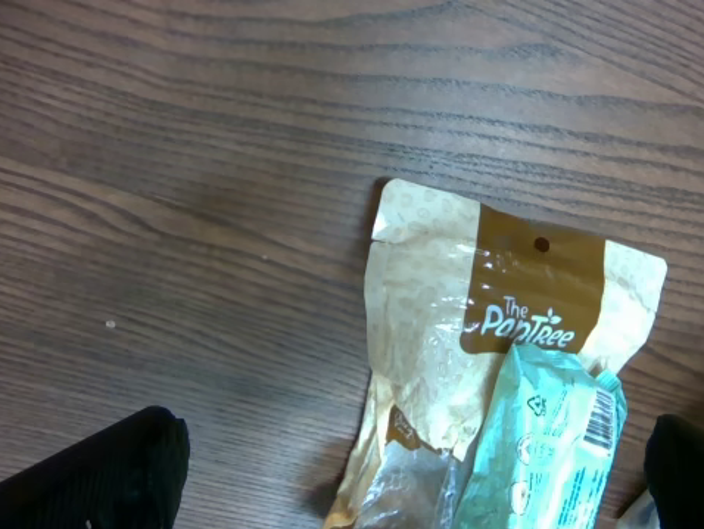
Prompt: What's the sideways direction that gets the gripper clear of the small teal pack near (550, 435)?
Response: Left.

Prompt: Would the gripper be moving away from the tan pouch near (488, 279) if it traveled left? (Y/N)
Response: Y.

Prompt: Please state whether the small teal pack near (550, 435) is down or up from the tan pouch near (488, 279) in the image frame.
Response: Down.

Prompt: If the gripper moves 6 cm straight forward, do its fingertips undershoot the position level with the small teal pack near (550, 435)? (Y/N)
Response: Y.

